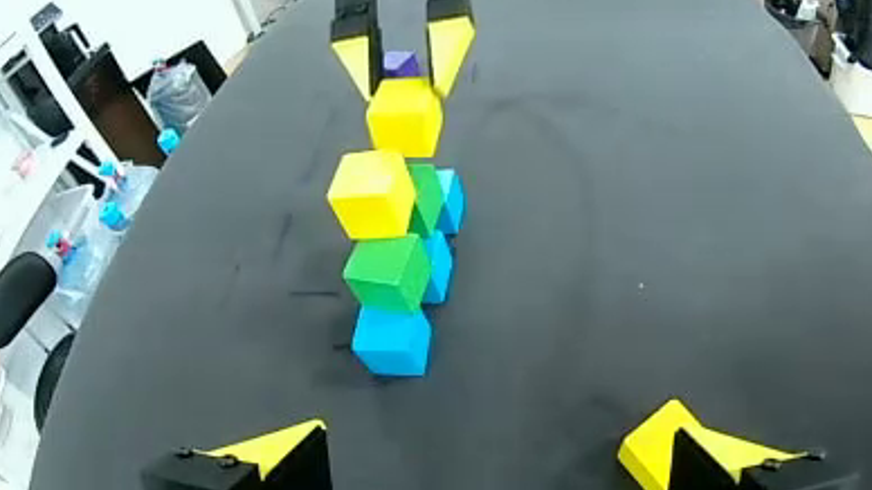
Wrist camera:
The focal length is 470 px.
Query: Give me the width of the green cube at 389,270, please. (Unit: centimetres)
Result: About 4.1 centimetres.
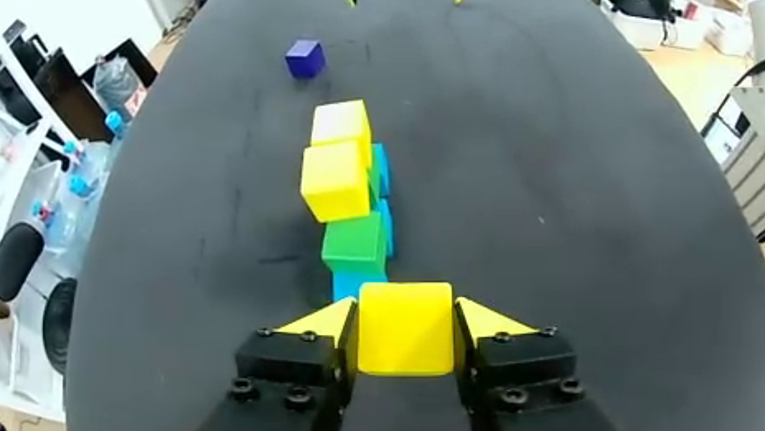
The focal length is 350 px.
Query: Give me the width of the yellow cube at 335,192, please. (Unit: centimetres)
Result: About 3.5 centimetres.
